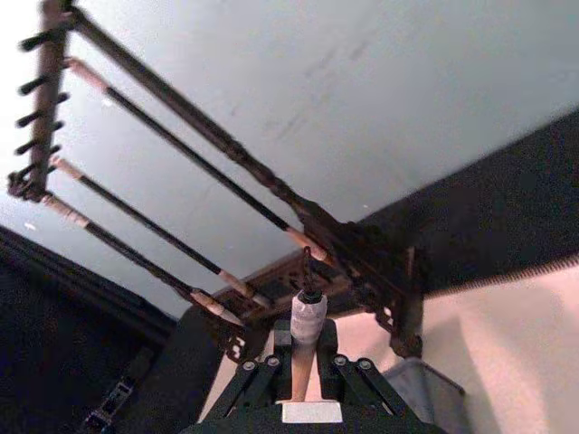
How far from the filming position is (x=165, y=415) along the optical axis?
0.624 meters

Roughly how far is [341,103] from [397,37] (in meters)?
0.085

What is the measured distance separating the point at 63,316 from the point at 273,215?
94.8 cm

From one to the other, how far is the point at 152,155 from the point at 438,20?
41.8 centimetres

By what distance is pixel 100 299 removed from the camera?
1.001 metres

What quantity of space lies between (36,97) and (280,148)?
0.257 m

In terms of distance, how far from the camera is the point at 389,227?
16.59 inches

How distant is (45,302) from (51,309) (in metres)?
0.024

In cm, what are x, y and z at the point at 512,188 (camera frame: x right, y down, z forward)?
(19.2, -2.5, 30.1)

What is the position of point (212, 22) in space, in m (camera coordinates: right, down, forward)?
(-0.075, -0.195, 0.352)

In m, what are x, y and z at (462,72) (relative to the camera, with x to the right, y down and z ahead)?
(0.155, -0.128, 0.313)

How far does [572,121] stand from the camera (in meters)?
0.292

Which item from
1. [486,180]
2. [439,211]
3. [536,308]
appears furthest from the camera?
[439,211]

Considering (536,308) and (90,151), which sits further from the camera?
(90,151)

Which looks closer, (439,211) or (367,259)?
(367,259)

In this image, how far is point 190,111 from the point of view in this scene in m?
0.230

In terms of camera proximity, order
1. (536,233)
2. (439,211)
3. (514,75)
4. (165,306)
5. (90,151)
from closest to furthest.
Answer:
(536,233) < (514,75) < (439,211) < (90,151) < (165,306)

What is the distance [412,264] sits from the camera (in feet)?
1.031

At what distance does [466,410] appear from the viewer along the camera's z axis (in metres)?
0.220

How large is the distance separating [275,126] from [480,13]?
228 millimetres

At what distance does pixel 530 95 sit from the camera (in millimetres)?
307

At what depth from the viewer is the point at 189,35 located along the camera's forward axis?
0.371m

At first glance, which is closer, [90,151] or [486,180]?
[486,180]
